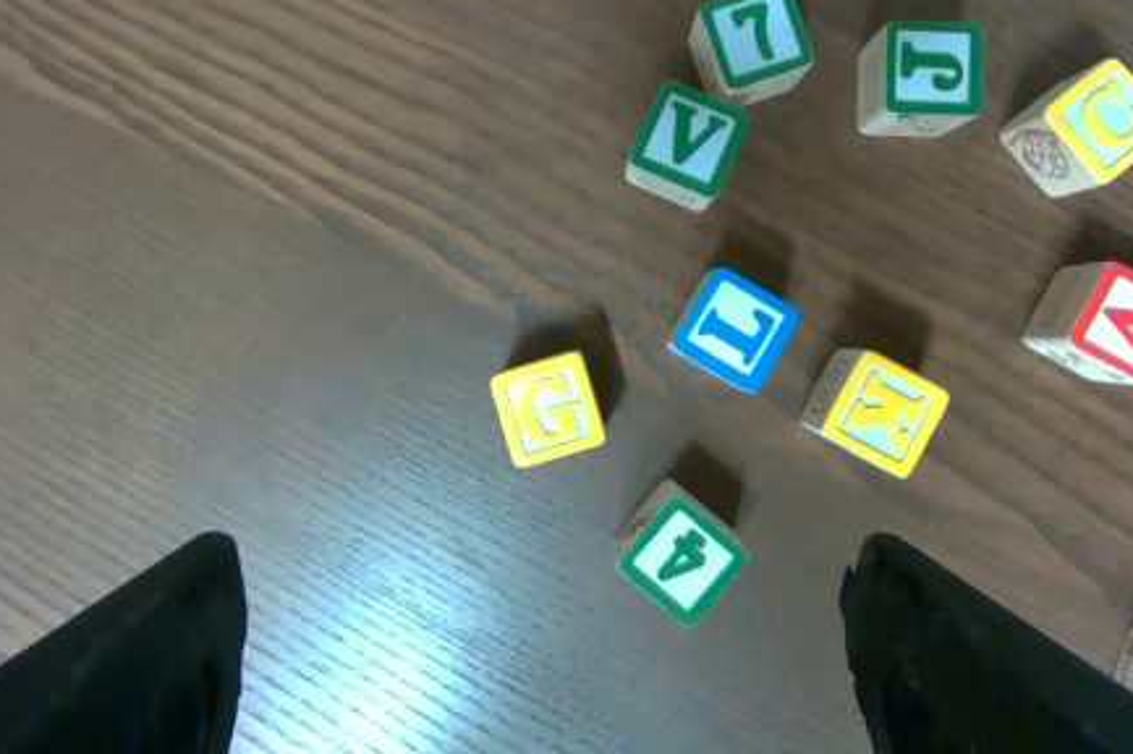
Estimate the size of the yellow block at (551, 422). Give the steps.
True span ≈ 3.1 cm
Endpoints: (534, 362), (562, 457)
Span in pixels = √((562 - 534)² + (457 - 362)²) = 99 px
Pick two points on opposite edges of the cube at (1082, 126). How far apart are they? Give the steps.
True span ≈ 3.3 cm
Endpoints: (1054, 89), (1120, 174)
Span in pixels = √((1120 - 1054)² + (174 - 89)²) = 108 px
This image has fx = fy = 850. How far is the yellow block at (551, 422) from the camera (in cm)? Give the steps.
Distance from the camera = focal length × true span / span in pixels = 850 × 3.1 / 99 = 26.6 cm
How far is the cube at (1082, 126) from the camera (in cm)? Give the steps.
Distance from the camera = focal length × true span / span in pixels = 850 × 3.3 / 108 = 26.0 cm
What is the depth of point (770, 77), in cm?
26.9
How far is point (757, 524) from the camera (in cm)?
29.1
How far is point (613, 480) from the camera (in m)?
0.294
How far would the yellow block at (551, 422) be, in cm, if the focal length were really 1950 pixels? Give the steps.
Distance from the camera = focal length × true span / span in pixels = 1950 × 3.1 / 99 = 61.1 cm
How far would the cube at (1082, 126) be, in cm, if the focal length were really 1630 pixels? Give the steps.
Distance from the camera = focal length × true span / span in pixels = 1630 × 3.3 / 108 = 49.8 cm
